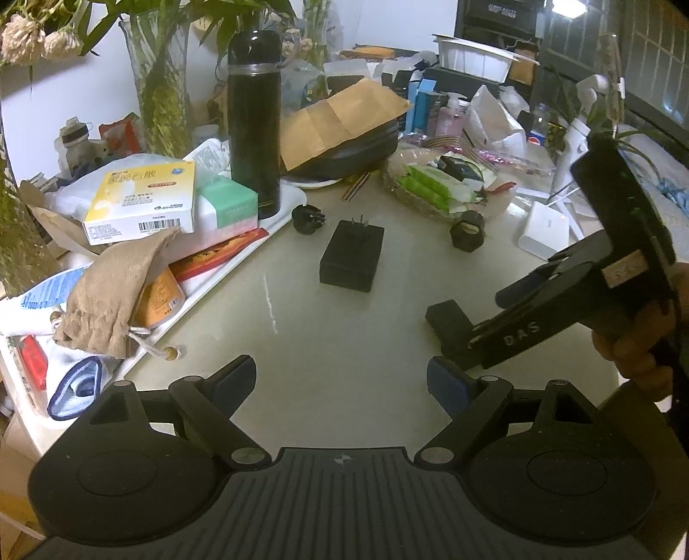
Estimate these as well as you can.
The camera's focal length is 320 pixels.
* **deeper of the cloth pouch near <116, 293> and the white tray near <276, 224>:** the white tray
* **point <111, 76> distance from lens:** 53.6 cm
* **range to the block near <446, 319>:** 28.4 cm
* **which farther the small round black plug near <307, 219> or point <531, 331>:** the small round black plug near <307, 219>
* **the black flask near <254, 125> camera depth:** 32.5 cm
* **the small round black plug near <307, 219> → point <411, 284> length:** 14.7 cm
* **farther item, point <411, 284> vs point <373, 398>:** point <411, 284>
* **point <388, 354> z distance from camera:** 27.2 cm
